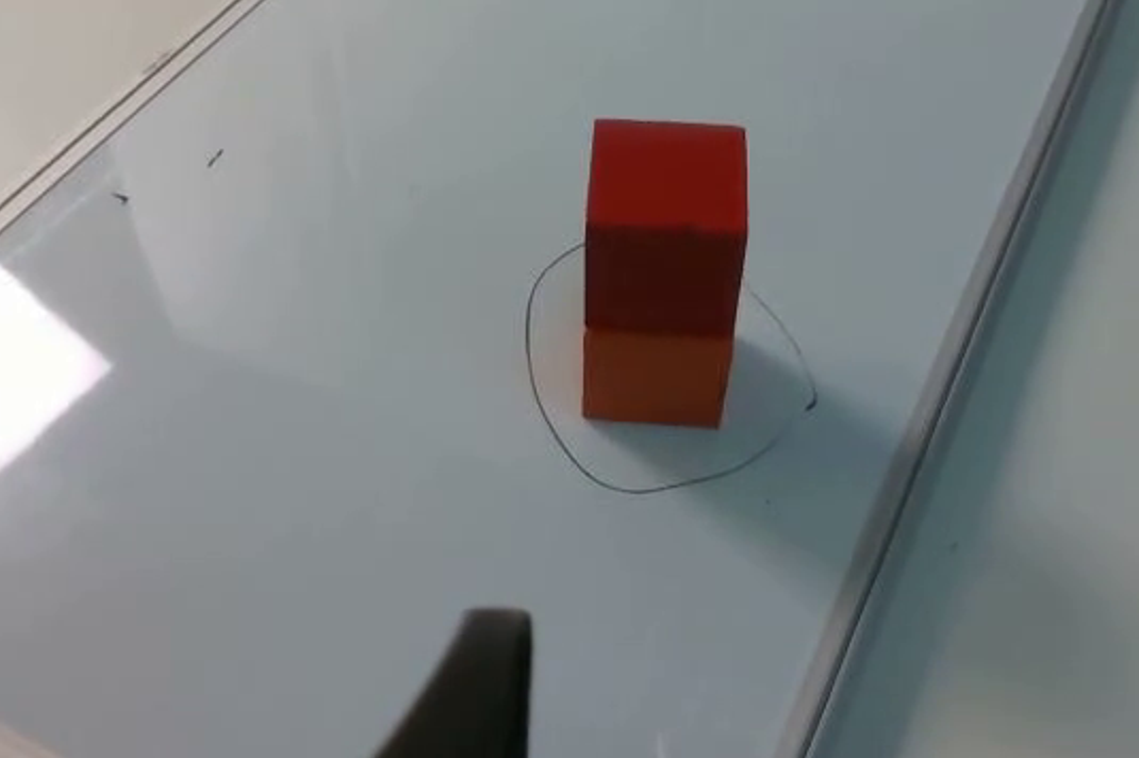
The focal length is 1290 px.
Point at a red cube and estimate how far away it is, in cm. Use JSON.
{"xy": [667, 233], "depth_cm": 38.6}
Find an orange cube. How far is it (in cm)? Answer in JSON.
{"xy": [644, 377], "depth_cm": 43.7}
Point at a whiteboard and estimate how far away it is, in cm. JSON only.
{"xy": [226, 446], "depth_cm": 46.0}
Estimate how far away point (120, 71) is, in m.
0.610
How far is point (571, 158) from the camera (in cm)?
55.6
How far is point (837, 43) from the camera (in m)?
0.606
